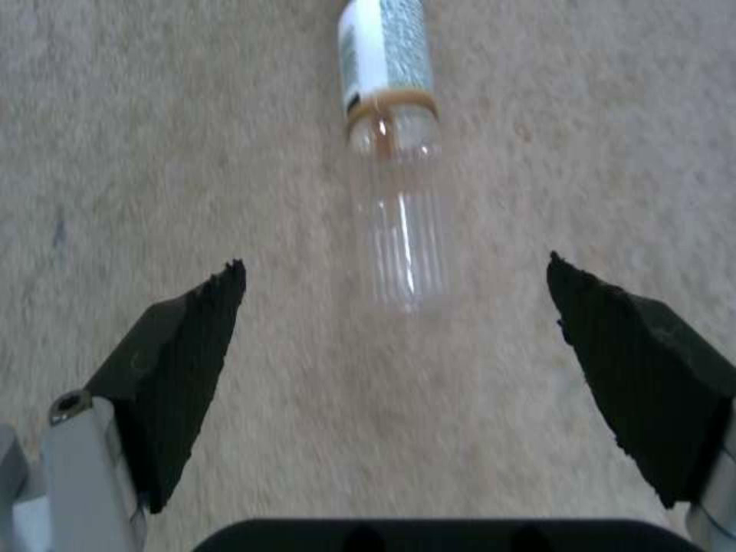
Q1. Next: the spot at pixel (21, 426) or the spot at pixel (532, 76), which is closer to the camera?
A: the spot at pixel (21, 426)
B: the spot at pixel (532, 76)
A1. A

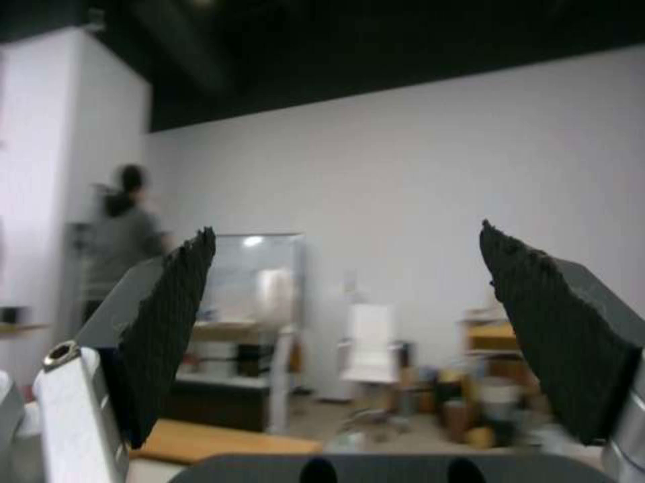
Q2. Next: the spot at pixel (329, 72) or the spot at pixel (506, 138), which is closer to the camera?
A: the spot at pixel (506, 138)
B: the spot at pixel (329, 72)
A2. A

